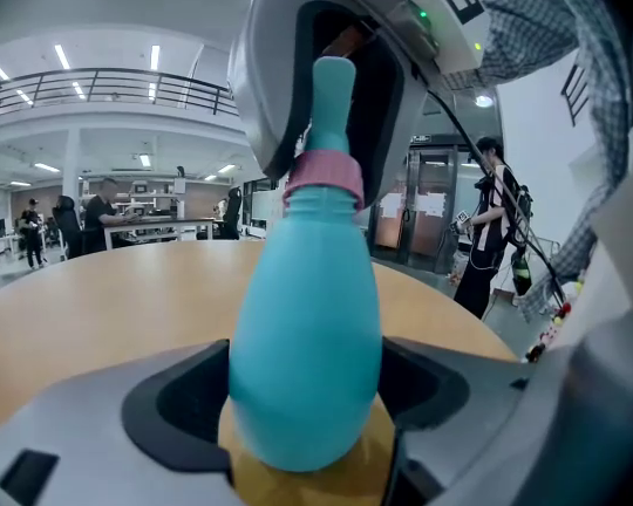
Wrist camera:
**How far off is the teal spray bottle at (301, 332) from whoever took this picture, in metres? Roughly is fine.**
Around 0.06 metres.

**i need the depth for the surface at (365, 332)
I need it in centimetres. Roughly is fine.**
Roughly 7 centimetres from the viewpoint.

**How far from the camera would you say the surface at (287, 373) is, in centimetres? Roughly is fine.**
It's 6 centimetres away.

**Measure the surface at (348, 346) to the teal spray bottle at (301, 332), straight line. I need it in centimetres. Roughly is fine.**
I'd say 2 centimetres.

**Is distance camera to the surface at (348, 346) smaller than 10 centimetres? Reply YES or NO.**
YES.

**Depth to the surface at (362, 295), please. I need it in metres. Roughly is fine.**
Close to 0.07 metres.

